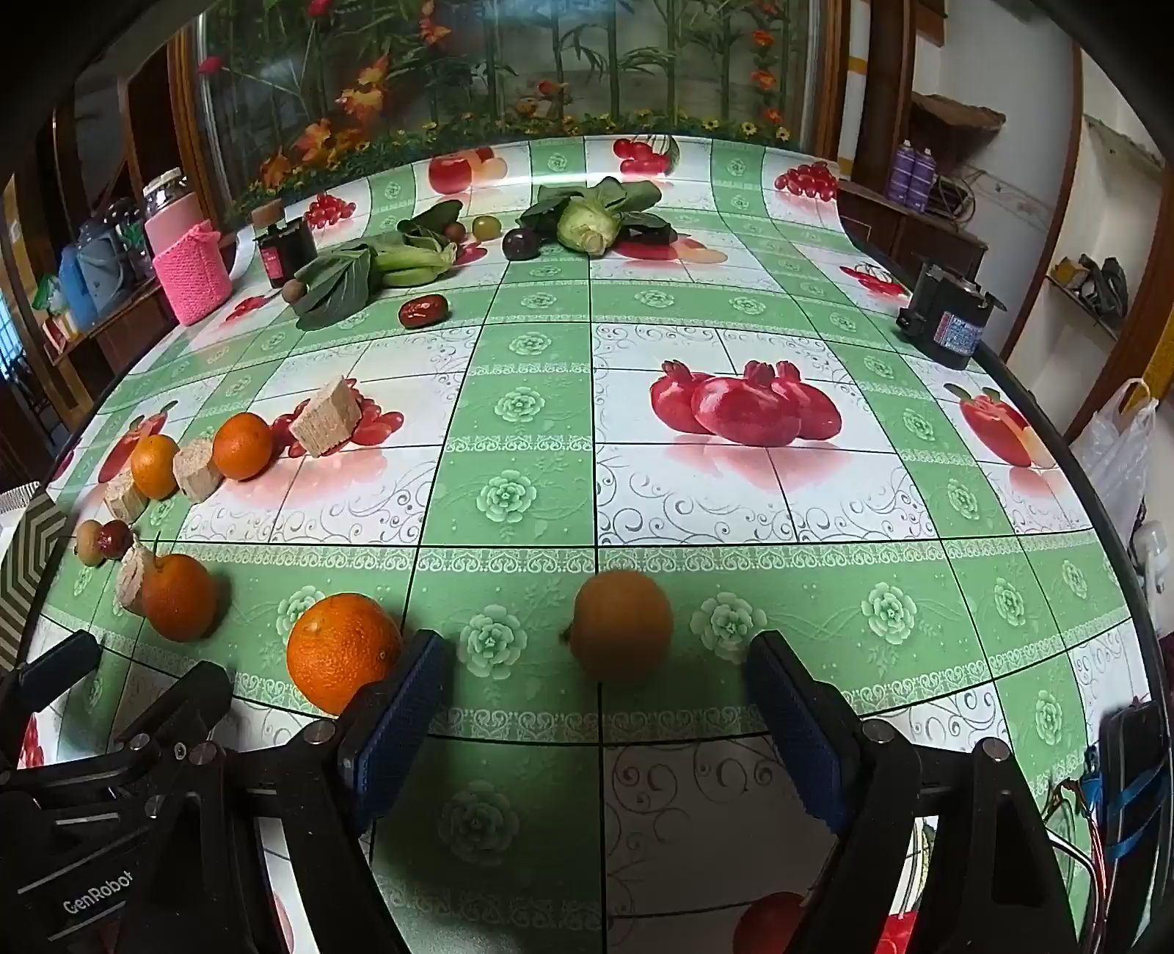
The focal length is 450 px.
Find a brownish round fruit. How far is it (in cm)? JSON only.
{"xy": [622, 624], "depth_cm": 10.2}
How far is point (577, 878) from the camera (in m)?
0.082
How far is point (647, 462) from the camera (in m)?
0.164
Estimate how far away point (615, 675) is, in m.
0.107
